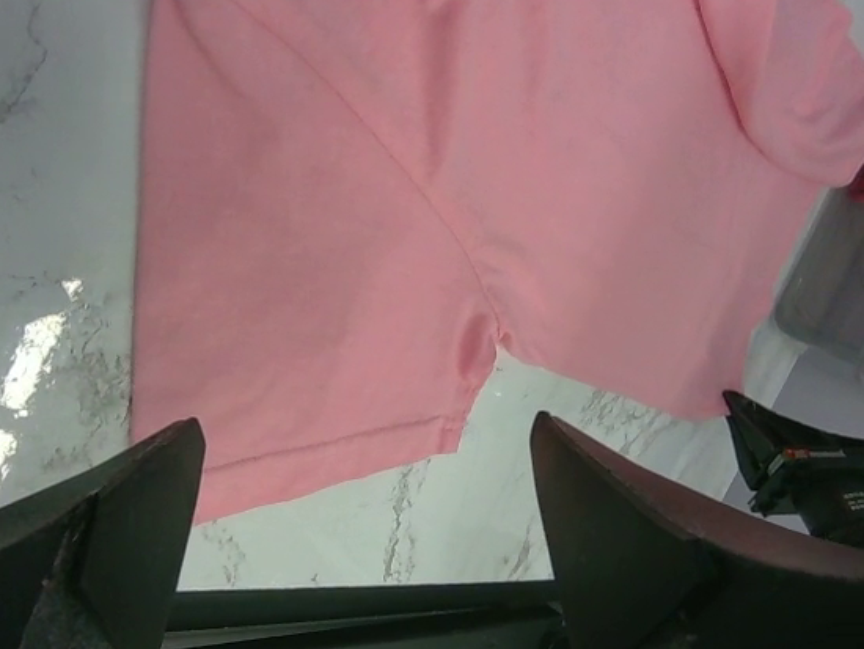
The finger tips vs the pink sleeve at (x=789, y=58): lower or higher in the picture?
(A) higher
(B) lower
B
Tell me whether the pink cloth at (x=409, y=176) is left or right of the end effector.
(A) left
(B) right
B
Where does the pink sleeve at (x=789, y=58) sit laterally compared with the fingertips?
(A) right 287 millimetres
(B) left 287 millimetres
A
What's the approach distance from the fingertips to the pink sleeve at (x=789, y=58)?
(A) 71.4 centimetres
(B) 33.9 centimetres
B
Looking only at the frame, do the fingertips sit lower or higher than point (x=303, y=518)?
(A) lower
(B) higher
B
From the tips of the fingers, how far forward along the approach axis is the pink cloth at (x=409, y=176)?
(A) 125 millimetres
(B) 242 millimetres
A
